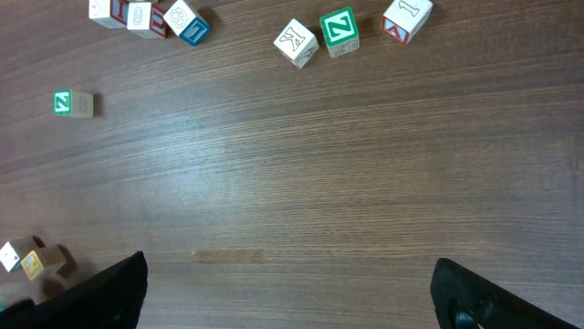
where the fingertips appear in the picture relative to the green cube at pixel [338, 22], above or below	below
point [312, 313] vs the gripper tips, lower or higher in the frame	lower
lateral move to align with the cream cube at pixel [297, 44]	right: 6 mm
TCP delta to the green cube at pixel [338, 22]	right: 43 mm, then up: 77 mm, then forward: 227 mm
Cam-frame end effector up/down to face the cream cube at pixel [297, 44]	up
